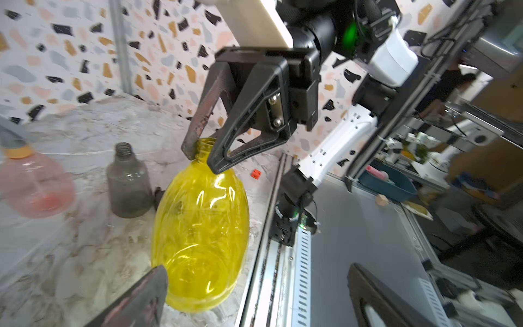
Suppose a hand passes sideways just in front of the lens, blocking the pink bottle @ 48,193 later than the smoky grey bottle @ 128,176. From which side, left or right, did it enter? -> right
If columns are counted from the image's right edge, is the pink bottle @ 48,193's column number minus the smoky grey bottle @ 128,176's positive or negative? -> positive
